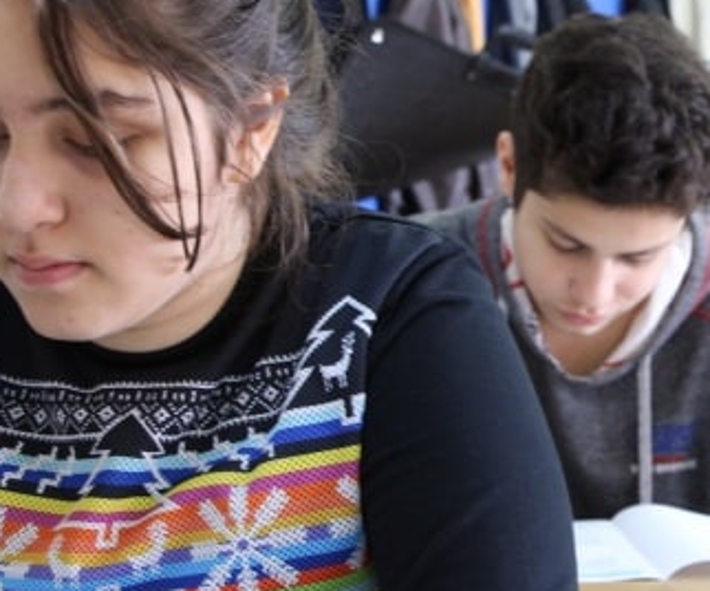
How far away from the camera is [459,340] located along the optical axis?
48.8 inches

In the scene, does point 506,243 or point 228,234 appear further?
point 506,243

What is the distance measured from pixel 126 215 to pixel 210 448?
184mm

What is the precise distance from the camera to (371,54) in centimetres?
339

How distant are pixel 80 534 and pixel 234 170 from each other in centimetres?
25

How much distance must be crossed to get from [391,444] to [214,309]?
0.15 m

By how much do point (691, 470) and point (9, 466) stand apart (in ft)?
3.41

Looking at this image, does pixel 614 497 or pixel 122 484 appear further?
pixel 614 497

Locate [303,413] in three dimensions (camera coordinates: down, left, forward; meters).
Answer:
(0.07, 0.03, 1.24)

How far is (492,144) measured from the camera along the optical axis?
380cm

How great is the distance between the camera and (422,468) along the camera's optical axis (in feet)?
3.92

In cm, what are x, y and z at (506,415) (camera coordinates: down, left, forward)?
(7, -9, 121)

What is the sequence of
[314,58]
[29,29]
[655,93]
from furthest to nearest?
[655,93] → [314,58] → [29,29]

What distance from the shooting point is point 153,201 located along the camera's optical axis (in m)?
1.14

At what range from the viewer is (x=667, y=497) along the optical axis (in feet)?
7.11

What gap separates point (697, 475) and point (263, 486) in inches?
39.7

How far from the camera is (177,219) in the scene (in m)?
1.16

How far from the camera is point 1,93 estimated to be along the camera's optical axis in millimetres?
1125

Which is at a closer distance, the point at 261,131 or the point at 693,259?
the point at 261,131

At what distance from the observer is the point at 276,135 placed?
1.28 metres

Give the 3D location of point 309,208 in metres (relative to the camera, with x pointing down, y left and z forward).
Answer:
(-0.06, 0.03, 1.34)

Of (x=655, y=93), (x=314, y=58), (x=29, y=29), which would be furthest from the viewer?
(x=655, y=93)

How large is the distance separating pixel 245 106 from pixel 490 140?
2.59m
